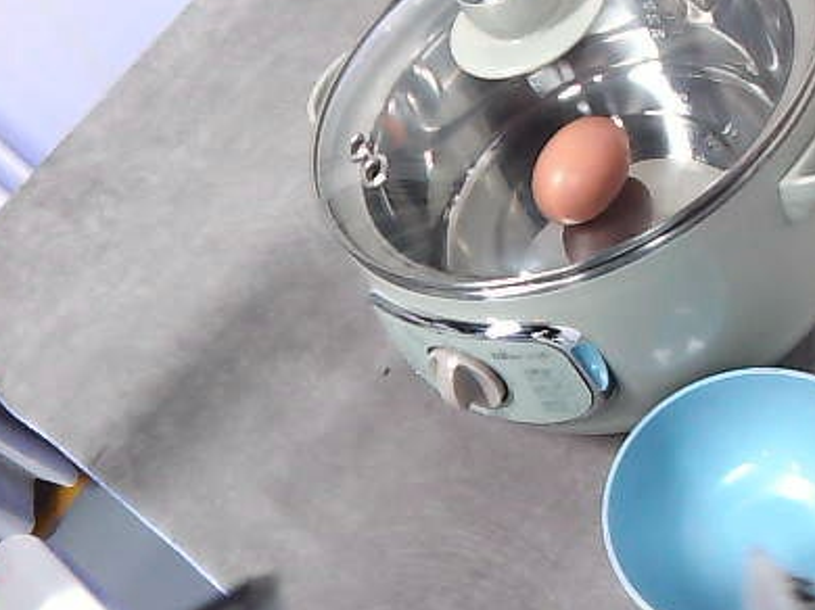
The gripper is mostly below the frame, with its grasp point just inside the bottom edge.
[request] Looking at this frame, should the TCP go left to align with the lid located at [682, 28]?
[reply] No
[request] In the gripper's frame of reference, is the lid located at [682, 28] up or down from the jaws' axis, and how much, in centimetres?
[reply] Shift 8.1 centimetres up.
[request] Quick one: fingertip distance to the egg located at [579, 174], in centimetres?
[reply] 34.9 centimetres from the fingertips.
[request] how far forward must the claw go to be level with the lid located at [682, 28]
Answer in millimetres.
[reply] I'd say 378 millimetres.
